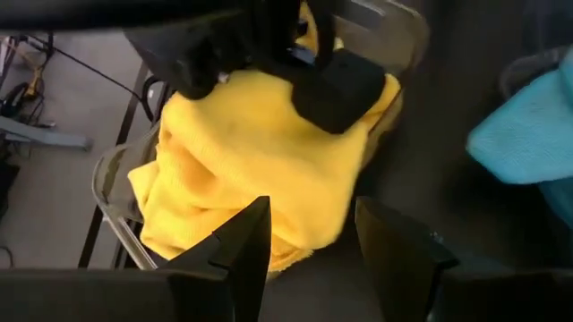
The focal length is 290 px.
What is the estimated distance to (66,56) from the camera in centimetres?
224.3

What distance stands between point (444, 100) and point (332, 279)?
0.639 ft

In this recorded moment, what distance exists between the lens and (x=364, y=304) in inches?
9.46

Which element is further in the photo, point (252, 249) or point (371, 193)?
point (371, 193)

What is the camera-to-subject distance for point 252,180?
15.9cm

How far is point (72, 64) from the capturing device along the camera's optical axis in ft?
7.13

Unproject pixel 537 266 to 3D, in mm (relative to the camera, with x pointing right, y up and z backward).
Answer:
(184, -76, -212)

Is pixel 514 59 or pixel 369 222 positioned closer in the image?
pixel 369 222

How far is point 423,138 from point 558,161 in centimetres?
12.1

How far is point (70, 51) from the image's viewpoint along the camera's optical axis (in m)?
2.24

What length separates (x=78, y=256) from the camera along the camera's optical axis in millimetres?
1604

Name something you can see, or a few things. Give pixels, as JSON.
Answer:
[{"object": "clear basket", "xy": [112, 182]}]

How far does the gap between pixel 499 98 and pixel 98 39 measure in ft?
8.68

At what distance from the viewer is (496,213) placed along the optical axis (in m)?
0.23

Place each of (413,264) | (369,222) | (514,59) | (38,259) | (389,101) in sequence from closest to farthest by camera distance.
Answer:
(413,264) < (369,222) < (389,101) < (514,59) < (38,259)

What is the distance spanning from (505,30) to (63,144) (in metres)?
2.26

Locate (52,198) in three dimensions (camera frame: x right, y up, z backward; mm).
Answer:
(-1488, -215, -1804)

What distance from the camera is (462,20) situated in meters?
0.29
